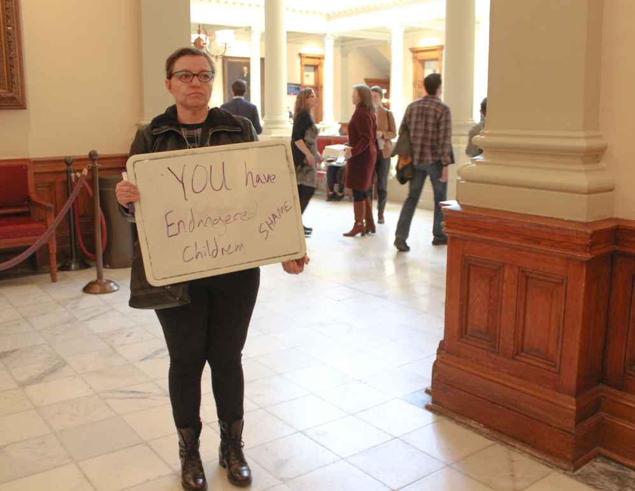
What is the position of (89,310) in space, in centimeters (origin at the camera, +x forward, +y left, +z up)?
(484, 157, -45)

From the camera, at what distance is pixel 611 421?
277 cm

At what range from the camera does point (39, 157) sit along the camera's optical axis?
241 inches

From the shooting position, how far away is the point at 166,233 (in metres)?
2.21

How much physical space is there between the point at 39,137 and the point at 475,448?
4818mm

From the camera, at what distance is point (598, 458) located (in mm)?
2764

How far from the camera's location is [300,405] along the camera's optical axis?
3246 millimetres

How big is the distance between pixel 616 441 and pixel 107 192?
15.3ft

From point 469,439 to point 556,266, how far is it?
31.8 inches

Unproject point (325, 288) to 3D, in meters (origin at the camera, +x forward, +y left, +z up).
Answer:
(5.36, -0.06, -0.33)

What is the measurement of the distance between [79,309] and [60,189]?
5.86 feet

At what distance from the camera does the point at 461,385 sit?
3086 millimetres

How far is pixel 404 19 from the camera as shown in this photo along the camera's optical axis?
15773 mm

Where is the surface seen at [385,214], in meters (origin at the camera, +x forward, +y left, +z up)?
(8.87, -0.85, 0.40)

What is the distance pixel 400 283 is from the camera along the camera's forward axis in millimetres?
5457

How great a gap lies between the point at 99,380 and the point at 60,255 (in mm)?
2997

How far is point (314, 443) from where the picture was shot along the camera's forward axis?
2877 mm

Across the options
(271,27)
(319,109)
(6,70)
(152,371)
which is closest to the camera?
(152,371)

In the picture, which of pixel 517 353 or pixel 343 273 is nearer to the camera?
pixel 517 353

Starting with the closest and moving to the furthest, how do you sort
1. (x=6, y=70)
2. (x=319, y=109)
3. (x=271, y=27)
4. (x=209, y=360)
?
(x=209, y=360)
(x=6, y=70)
(x=271, y=27)
(x=319, y=109)

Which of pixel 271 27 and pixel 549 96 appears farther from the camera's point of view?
pixel 271 27

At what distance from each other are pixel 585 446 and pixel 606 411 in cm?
18

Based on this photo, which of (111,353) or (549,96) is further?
(111,353)
